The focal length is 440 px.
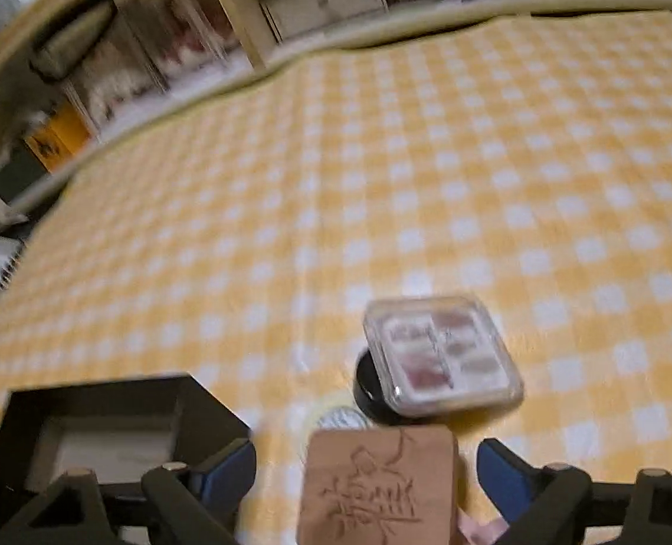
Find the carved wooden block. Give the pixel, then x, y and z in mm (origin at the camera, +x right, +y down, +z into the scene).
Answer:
[382, 495], at (20, 102, 182)

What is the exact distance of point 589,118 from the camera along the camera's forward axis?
0.320m

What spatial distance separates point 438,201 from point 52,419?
0.357 m

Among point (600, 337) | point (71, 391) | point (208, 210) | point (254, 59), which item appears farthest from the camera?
point (254, 59)

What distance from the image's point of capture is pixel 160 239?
41.8cm

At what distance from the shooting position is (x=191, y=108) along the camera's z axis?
600mm

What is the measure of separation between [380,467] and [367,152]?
0.922 ft

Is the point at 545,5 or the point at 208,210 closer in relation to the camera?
the point at 208,210

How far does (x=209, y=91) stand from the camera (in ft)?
1.943

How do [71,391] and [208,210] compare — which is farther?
[208,210]

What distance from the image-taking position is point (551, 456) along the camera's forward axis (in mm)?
188

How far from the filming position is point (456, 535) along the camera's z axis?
0.163m

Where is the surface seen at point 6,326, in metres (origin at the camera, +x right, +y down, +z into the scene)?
(-0.425, 0.050, 0.447)

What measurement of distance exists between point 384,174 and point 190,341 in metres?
0.207

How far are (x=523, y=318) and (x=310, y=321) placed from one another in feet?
0.456

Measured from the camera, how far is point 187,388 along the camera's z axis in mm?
212

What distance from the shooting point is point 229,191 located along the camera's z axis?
424 millimetres

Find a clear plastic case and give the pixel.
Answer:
(441, 356)

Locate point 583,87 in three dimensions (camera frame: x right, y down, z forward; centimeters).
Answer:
(22.9, -18.7, 34.7)
